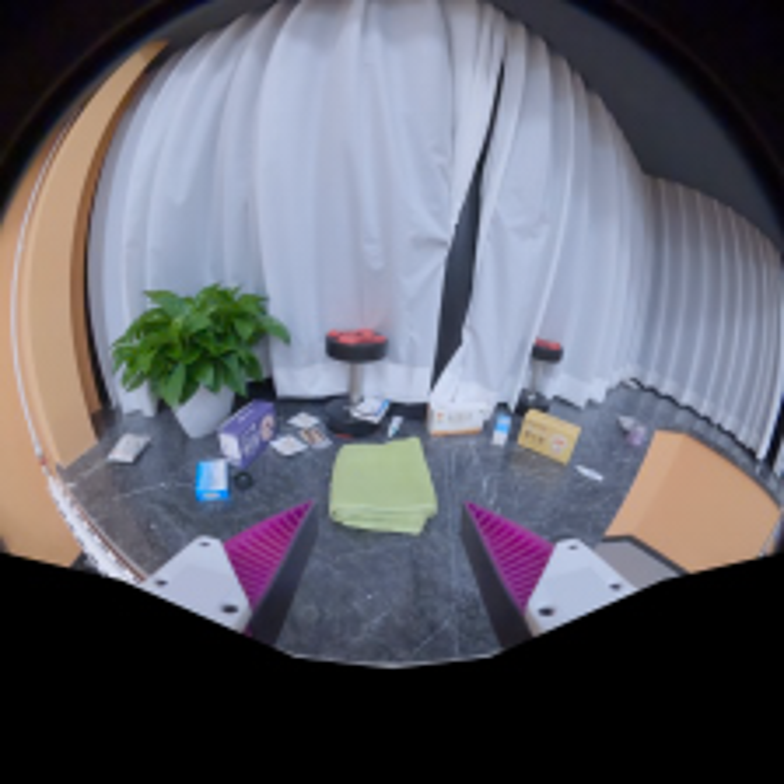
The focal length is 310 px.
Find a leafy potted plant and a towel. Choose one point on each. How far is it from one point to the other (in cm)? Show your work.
Leafy potted plant: at (197, 351), depth ≈ 55.7 cm
Towel: at (372, 484), depth ≈ 58.1 cm
Offset in the image plane ≈ 46.3 cm
Depth offset = 58.1 − 55.7 = 2.4 cm
Distance = √(offset in the image plane² + depth offset²) = √(46.3² + 2.4²) = 46.4 cm
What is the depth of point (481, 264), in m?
0.769
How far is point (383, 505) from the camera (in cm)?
53.6
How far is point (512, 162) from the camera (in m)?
0.623
